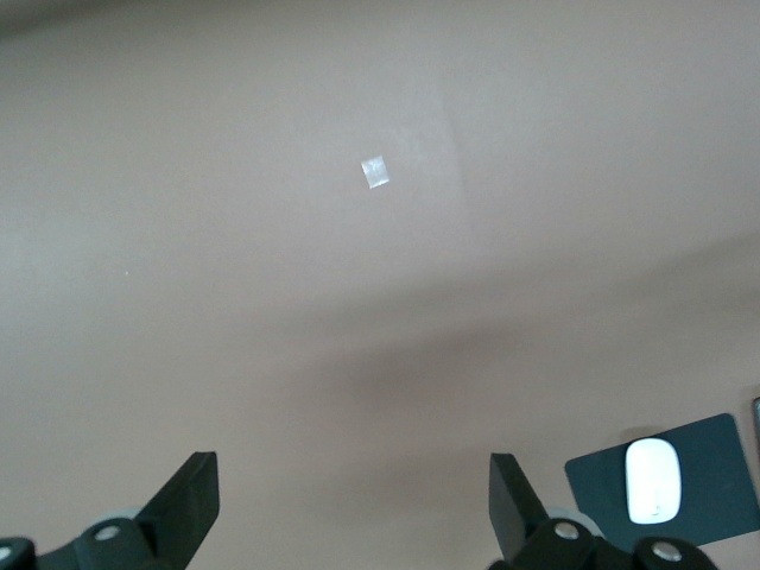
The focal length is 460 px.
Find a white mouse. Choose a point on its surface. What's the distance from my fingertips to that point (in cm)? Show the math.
Where the fingertips would meet: at (354, 464), depth ≈ 16.4 cm
White mouse: at (653, 469), depth ≈ 54.1 cm
Ahead = object depth - fingertip depth = 54.1 - 16.4 = 37.7 cm
Right of the fingertips ≈ 33.1 cm
Down from the fingertips ≈ 15.1 cm
Total distance = √(ahead² + right² + down²) = √(37.7² + 33.1² + 15.1²) = 52.4 cm
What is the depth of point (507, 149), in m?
0.506
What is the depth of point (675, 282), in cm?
52.0
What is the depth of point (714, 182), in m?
0.499
